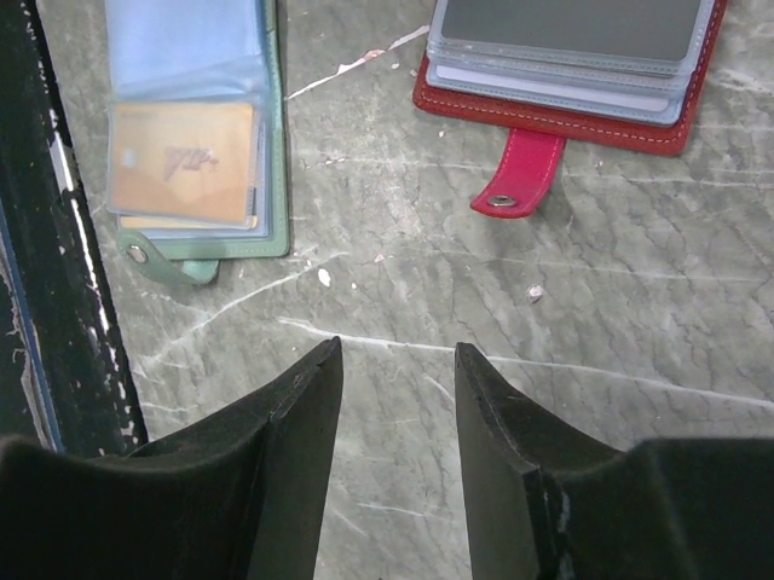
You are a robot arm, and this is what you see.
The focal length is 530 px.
Q: I'm aiming for the orange card at (182, 161): left or right from here?
A: Confirmed: left.
Q: What's the distance from my viewpoint to the orange card at (182, 161)?
A: That's 25.3 cm.
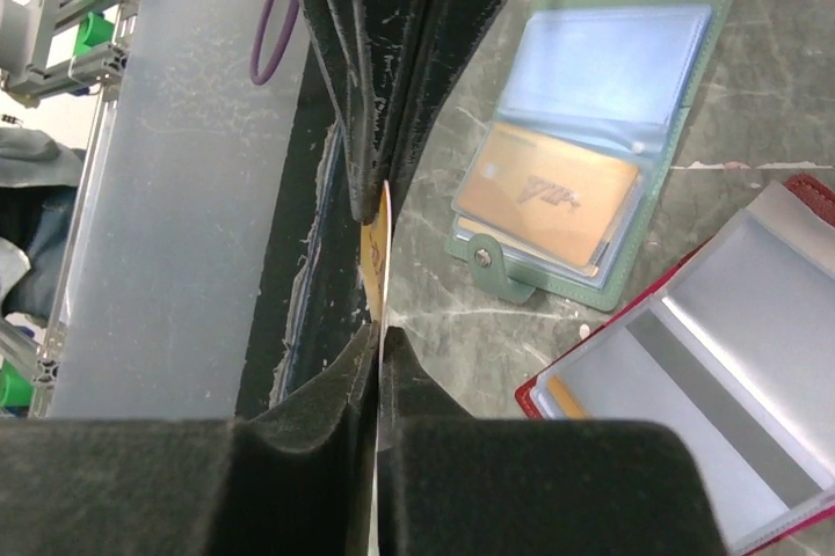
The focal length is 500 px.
Q: I'm aiming for the card holder at (712, 382): left or right from here?
A: Confirmed: right.
Q: What's the distance from my viewpoint to the card holder at (712, 382)?
A: That's 19.9 cm.
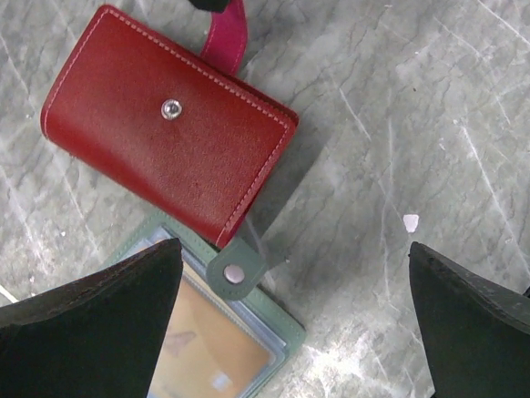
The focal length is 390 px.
Q: I'm aiming for the card holder at (167, 127): left or right from here?
A: Confirmed: left.
Q: What's the distance from my viewpoint to the card holder at (167, 127)?
A: That's 17.8 cm.
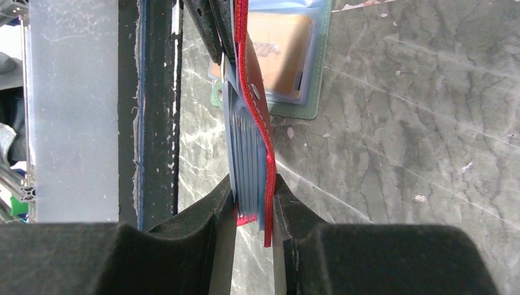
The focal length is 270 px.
Q: What's the distance from my viewpoint to the red cover at (268, 166)?
A: That's 11.1 cm.
